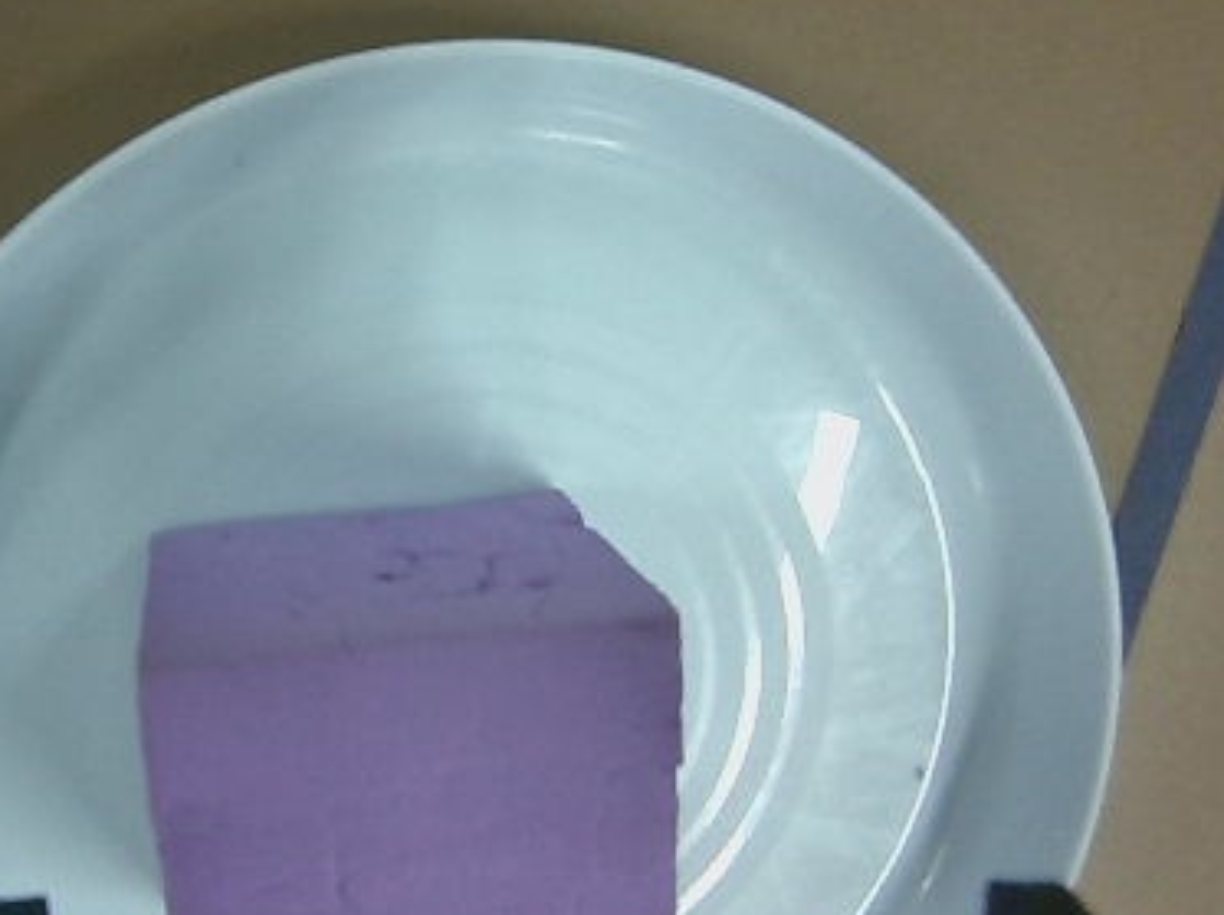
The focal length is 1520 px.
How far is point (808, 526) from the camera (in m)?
0.233
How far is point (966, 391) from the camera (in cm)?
22.9
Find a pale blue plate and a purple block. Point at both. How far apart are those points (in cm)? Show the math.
Pale blue plate: pixel (421, 247), depth ~ 21.7 cm
Purple block: pixel (421, 874), depth ~ 16.7 cm
Offset in the image plane ~ 7.3 cm
Depth offset = 21.7 - 16.7 = 5.0 cm
Straight-line distance = sqrt(offset in the image plane**2 + depth offset**2) = sqrt(7.3**2 + 5.0**2) = 8.8 cm
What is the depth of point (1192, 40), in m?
0.233
